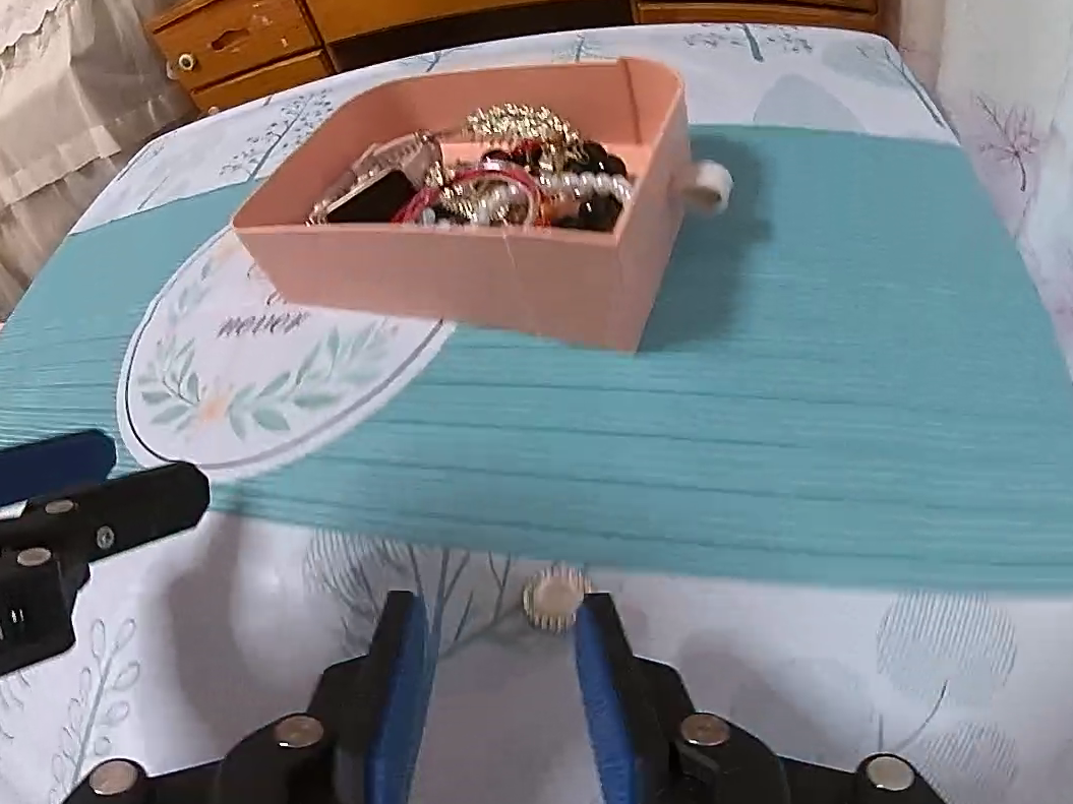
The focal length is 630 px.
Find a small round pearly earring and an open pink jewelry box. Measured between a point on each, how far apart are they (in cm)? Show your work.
Small round pearly earring: at (554, 600), depth ≈ 16.6 cm
Open pink jewelry box: at (451, 267), depth ≈ 20.7 cm
Gap across the image ≈ 10.9 cm
Depth gap = 20.7 - 16.6 = 4.1 cm
Straight-line distance = sqrt(gap across the image^2 + depth gap^2) = sqrt(10.9^2 + 4.1^2) = 11.6 cm
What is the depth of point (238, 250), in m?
0.316
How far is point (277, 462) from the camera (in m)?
0.223
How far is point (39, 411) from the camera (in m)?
0.303
